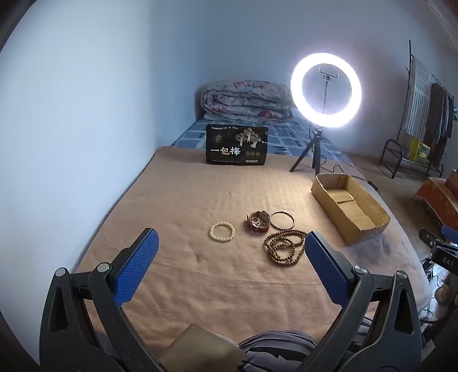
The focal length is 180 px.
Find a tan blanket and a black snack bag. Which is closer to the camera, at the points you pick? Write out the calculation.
Tan blanket: at (228, 288), depth ≈ 29.0 cm
Black snack bag: at (237, 145), depth ≈ 65.6 cm
Depths: 29.0 < 65.6
Answer: tan blanket
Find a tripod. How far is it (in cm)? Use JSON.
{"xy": [315, 142], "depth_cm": 58.4}
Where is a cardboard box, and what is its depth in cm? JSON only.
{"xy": [358, 216], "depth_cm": 44.0}
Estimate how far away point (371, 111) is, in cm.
147.6
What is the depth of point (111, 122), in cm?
41.1
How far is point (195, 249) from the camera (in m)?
0.363
